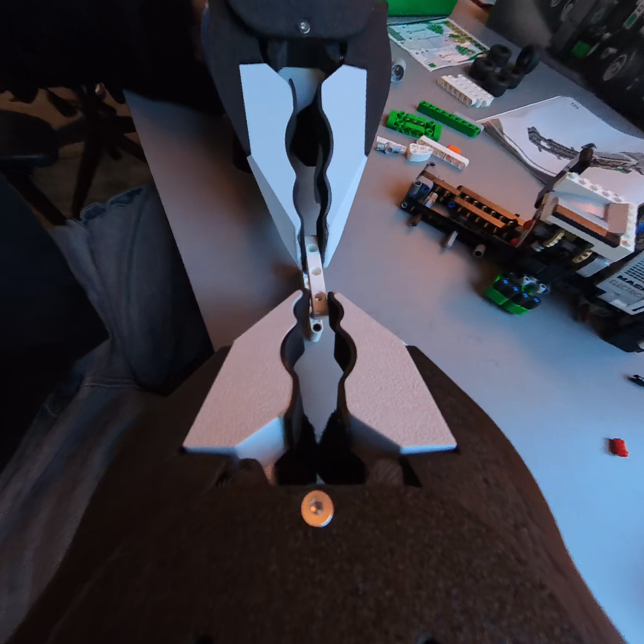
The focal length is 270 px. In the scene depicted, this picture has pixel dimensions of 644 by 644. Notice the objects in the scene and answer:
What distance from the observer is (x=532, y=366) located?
7.39 inches

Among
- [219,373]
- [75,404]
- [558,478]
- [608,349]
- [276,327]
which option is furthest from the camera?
[75,404]

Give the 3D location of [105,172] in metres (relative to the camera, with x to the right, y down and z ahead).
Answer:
(-0.893, -0.615, 1.114)

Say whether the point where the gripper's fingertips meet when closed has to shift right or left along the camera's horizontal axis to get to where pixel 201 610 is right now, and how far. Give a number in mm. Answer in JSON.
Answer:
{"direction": "left", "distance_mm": 16}

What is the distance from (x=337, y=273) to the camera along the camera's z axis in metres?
0.199

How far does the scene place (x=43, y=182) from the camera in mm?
1064

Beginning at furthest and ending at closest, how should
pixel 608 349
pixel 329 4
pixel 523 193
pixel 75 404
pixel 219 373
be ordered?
pixel 523 193, pixel 75 404, pixel 608 349, pixel 329 4, pixel 219 373

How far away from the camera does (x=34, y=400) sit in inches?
8.47

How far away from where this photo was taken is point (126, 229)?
32.6cm

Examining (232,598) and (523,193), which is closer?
(232,598)

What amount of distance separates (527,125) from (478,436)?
402mm

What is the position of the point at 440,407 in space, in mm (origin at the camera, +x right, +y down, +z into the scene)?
(32, 23, 73)

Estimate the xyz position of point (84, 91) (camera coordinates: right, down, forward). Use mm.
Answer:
(-761, -739, 865)

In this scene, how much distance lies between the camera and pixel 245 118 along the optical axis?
0.136 meters

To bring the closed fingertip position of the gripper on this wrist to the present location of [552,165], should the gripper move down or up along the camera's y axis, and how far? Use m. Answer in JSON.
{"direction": "up", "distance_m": 0.149}

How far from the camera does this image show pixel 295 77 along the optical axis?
0.154 metres

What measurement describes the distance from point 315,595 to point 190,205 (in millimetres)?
233

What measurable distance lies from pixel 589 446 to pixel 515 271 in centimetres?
12.2

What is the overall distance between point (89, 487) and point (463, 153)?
46.4 cm

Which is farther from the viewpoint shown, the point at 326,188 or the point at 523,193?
the point at 523,193

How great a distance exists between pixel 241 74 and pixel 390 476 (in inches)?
7.11

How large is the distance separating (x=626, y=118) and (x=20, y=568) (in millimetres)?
781

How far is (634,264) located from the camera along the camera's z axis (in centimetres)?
16.4

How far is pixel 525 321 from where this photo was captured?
20.3cm

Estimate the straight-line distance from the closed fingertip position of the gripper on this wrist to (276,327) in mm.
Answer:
53

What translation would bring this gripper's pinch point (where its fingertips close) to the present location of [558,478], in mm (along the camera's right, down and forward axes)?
(139, 107, 6)
